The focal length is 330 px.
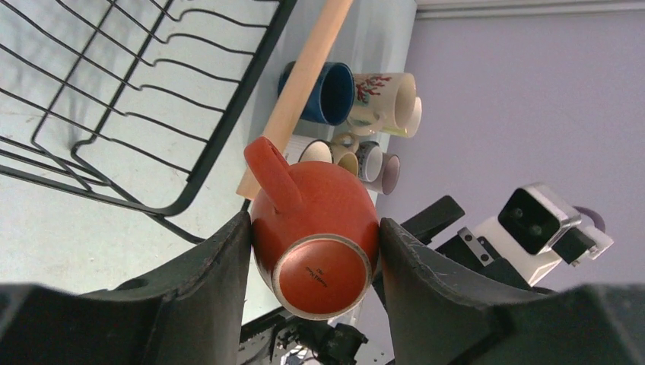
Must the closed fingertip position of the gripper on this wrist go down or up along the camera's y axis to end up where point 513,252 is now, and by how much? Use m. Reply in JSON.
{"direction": "down", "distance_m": 0.036}

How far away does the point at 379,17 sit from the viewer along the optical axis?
67.7cm

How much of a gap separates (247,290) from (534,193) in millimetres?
225

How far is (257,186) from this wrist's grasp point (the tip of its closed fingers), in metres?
0.079

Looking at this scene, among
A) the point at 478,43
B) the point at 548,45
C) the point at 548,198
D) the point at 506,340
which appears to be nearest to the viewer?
the point at 506,340

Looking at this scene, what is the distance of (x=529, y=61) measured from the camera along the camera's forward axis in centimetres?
73.2

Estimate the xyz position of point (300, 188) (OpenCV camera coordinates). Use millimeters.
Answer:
(-9, 2, 127)

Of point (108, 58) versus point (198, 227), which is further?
point (198, 227)

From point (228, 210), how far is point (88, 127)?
0.670 feet

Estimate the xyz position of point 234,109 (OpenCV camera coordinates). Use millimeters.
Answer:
(-67, -56, 245)

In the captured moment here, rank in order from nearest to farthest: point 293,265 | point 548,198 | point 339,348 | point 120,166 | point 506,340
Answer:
point 506,340
point 293,265
point 548,198
point 120,166
point 339,348

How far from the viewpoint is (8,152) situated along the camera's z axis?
0.252m

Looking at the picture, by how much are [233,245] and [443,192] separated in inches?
31.91

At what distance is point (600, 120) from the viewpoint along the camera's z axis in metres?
0.667

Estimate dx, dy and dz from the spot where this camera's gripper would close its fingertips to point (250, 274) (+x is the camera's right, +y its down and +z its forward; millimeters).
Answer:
(-25, 15, -32)

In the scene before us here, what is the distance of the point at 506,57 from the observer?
2.476 feet

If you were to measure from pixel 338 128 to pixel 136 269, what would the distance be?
0.418 m

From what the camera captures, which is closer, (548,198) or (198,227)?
(548,198)

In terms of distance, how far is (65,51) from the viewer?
268 mm

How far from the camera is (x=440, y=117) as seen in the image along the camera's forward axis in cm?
84.1

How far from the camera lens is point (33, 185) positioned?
0.898 ft

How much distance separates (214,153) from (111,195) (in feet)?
0.546

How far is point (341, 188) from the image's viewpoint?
0.440 feet

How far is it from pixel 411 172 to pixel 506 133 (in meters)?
0.245

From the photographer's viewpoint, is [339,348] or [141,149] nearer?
[141,149]

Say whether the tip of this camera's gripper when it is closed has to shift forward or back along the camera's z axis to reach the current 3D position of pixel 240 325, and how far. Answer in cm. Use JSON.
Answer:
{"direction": "back", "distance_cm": 4.4}

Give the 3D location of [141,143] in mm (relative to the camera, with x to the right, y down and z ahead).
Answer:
(-191, -42, 339)
